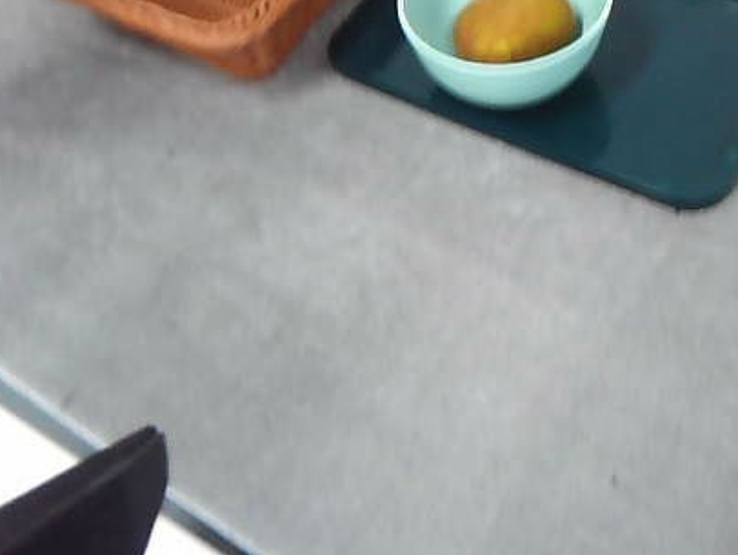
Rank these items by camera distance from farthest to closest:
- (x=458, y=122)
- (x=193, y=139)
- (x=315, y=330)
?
1. (x=193, y=139)
2. (x=458, y=122)
3. (x=315, y=330)

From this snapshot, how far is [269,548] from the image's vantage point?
37.8 cm

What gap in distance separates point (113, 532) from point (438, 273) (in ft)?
1.077

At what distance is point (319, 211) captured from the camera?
0.468 metres

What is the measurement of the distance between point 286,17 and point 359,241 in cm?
15.2

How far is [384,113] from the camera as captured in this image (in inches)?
19.62

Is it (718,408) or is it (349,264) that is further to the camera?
(349,264)

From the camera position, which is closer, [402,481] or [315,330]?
[402,481]

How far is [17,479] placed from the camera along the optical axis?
0.425 meters

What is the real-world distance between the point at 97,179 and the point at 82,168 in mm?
15

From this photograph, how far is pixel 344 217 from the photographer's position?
18.24 inches

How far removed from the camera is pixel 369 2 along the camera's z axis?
0.545m

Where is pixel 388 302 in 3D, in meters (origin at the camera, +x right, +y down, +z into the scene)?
(0.010, 0.013, 0.429)

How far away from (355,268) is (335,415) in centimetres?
8.3

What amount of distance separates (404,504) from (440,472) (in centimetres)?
2.2

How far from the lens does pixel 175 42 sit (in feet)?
1.597

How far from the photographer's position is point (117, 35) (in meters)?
0.579

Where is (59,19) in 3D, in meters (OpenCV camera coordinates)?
(-0.214, -0.181, 0.599)

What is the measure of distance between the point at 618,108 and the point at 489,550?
0.843ft

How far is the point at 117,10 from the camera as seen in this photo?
50.0 centimetres

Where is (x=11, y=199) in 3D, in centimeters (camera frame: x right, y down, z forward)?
(-21.1, -4.7, 51.9)

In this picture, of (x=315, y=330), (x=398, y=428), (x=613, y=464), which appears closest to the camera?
(x=613, y=464)
